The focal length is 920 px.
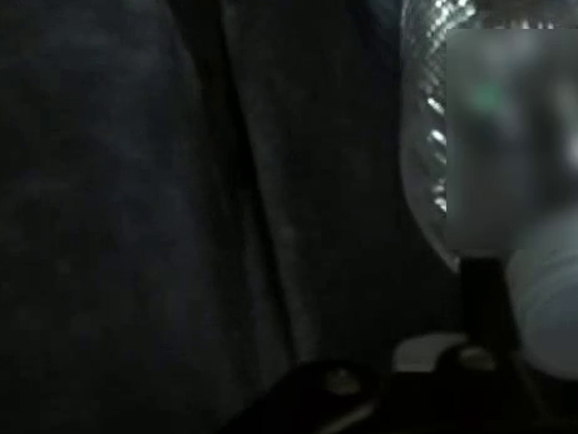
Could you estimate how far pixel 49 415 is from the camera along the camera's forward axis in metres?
0.17

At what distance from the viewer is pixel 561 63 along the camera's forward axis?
0.524ft

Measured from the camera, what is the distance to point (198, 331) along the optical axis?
0.18 m

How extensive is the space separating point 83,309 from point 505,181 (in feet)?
0.27

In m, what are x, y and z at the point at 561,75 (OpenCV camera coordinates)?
(0.048, -0.025, 0.159)

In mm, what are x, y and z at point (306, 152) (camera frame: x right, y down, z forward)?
(4, -15, 213)

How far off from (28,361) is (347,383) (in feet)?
0.25

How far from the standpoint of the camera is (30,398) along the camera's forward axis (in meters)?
0.17

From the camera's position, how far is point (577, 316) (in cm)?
13.4

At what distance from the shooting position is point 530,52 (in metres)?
0.16

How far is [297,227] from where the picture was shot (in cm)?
19.9

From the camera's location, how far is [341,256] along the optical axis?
0.633ft

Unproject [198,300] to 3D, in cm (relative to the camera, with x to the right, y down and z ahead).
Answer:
(-1.7, 1.6, 18.5)

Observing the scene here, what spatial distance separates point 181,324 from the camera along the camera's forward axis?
0.18 meters

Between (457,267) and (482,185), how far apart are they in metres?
0.02
